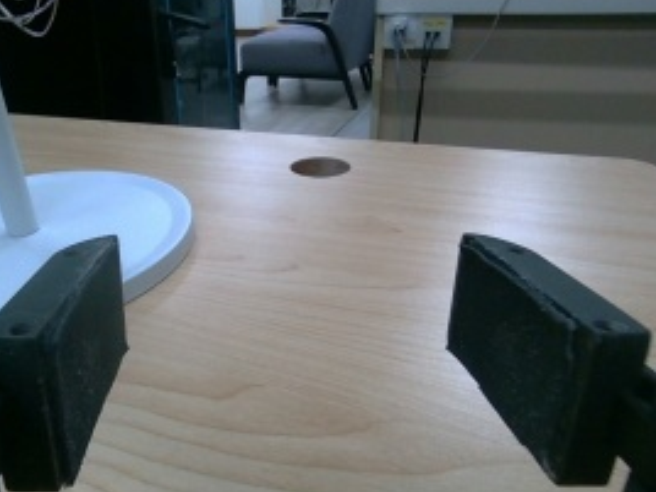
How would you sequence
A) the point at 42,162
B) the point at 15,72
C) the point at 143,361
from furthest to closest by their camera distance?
the point at 15,72
the point at 42,162
the point at 143,361

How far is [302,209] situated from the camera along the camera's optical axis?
0.371 metres

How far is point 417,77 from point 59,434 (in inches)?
60.47

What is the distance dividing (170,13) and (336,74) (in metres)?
1.873

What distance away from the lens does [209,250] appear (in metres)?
0.313

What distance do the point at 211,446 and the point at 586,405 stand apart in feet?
0.459

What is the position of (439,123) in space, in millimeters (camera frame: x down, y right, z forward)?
(-344, 306, 1556)

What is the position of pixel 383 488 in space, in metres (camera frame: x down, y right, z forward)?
(0.078, 0.017, 0.173)

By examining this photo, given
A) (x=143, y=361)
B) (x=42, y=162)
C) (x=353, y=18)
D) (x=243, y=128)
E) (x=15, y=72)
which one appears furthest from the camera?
(x=353, y=18)

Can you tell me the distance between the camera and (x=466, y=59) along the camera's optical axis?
1460 mm

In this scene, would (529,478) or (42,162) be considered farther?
(42,162)

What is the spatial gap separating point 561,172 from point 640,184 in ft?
0.170

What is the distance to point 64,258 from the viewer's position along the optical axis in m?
0.088

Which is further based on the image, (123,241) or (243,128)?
(243,128)

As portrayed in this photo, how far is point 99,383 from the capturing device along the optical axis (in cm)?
8.5

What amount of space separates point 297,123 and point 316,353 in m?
2.974

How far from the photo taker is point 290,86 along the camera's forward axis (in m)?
4.035

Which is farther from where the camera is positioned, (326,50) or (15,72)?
(326,50)

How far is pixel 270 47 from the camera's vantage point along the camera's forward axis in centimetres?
326.1

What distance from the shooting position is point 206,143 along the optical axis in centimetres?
50.5

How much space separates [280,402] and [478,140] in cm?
145.7

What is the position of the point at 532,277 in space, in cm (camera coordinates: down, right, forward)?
(0.5, 3.3, 9.1)

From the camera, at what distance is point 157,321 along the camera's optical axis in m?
0.248
